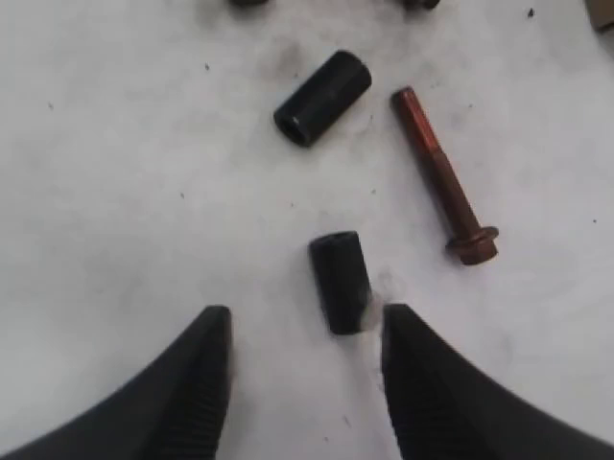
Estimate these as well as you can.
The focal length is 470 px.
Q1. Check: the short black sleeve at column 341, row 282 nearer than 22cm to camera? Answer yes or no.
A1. yes

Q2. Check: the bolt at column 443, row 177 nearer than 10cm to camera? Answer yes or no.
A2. no

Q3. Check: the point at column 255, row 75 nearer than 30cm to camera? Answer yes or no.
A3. yes

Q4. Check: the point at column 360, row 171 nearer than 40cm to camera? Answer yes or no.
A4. yes

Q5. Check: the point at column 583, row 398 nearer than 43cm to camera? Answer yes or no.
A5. yes

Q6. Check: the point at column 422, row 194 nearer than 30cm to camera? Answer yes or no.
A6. yes

